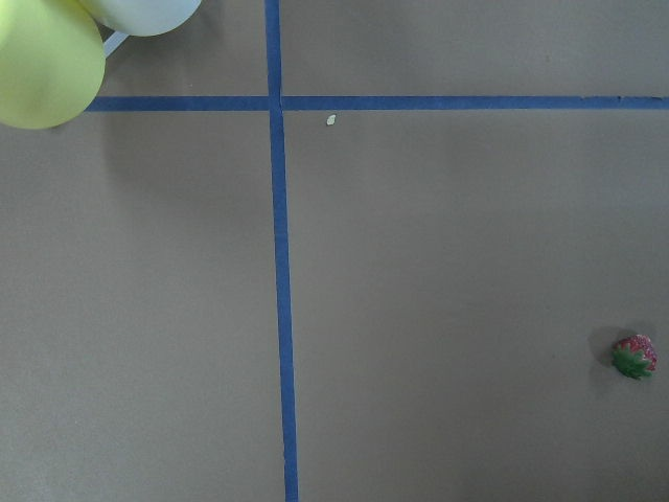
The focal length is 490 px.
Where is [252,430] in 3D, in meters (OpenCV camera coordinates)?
(-0.061, 0.131, 0.361)

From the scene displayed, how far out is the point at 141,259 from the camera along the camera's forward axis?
1.118ft

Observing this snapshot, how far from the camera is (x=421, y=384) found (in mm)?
375

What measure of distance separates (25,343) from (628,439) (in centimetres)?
47.3

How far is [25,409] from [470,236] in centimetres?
34.4

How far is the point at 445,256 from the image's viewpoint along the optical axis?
36.9 cm

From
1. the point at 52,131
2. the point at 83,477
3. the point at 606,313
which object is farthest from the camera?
the point at 606,313

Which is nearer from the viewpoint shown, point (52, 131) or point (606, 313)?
point (52, 131)

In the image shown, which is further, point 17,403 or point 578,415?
point 578,415

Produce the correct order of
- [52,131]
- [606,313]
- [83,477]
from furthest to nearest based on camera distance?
[606,313] > [83,477] > [52,131]

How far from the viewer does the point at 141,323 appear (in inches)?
13.56

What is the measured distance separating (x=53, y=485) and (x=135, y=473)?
5.7 cm

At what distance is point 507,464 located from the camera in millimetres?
391

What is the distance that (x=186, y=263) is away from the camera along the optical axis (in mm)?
345

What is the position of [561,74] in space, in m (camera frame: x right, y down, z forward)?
(0.172, -0.136, 0.369)

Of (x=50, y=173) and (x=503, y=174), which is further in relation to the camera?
(x=503, y=174)

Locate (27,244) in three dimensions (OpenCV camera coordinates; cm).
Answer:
(-20.9, -0.7, 33.0)

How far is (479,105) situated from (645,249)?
18.0 centimetres

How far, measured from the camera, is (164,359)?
34.9cm

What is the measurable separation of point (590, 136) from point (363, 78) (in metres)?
0.18

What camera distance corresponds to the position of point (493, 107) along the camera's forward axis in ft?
1.20

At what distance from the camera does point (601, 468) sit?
1.319ft

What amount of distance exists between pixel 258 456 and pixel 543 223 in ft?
0.92
